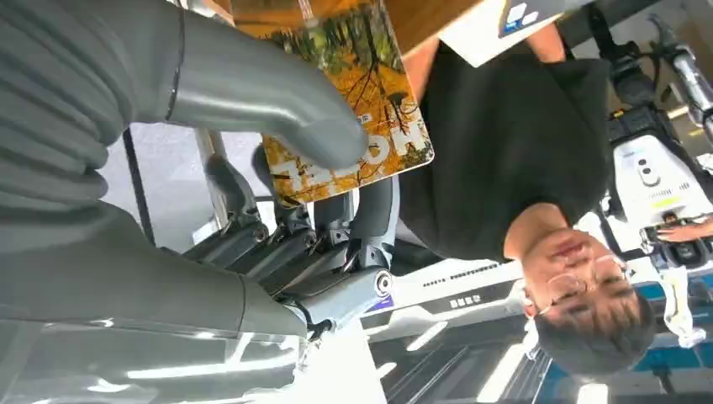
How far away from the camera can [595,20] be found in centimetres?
190.2

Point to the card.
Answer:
[388, 126]

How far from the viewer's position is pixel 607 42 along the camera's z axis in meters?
1.825
